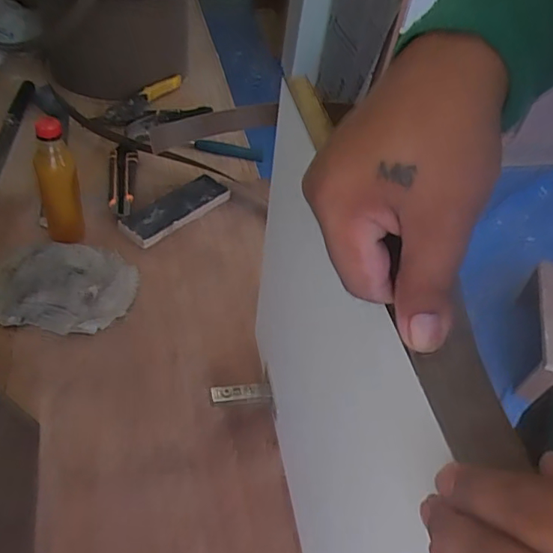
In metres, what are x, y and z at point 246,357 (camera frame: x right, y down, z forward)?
(-0.037, 0.100, 0.649)

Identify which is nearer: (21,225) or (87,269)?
(87,269)

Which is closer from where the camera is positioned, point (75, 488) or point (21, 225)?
point (75, 488)

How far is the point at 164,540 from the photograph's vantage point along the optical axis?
495mm

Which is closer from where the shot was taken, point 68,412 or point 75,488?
point 75,488

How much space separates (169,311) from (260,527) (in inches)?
11.02

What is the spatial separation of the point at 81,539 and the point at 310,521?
211 mm

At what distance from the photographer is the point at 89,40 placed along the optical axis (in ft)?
3.637

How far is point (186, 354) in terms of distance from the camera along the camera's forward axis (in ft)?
2.096

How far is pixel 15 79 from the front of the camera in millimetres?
1032

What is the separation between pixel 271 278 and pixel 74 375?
26.1cm

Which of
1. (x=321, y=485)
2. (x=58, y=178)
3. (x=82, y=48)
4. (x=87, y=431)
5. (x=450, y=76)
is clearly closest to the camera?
(x=450, y=76)

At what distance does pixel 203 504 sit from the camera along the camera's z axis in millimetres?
523

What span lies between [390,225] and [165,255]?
0.541 meters

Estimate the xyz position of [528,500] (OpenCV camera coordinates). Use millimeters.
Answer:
(75, 66, 162)

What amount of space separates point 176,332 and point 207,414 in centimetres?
12.0

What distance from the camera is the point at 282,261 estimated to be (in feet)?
1.699

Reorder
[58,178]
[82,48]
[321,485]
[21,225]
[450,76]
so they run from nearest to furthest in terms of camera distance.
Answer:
[450,76] → [321,485] → [58,178] → [21,225] → [82,48]

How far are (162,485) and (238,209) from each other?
427 mm

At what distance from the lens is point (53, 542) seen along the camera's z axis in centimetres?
47.8

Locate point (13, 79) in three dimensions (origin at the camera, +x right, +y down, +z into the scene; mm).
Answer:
(-530, -399, 1034)

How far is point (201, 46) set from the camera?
114.8 centimetres

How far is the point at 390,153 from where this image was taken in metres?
0.206
